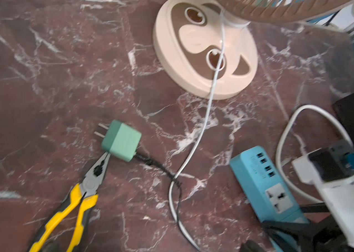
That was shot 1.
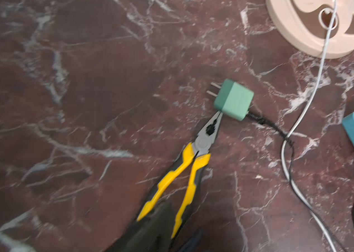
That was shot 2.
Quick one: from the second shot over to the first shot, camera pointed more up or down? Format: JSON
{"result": "up"}
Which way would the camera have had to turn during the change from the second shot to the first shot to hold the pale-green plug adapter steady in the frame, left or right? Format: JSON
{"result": "left"}
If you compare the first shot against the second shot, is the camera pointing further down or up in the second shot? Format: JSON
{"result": "down"}
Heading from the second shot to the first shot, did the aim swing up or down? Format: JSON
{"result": "up"}
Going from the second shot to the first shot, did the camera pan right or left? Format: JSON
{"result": "right"}
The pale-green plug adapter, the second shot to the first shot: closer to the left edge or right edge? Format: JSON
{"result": "left edge"}
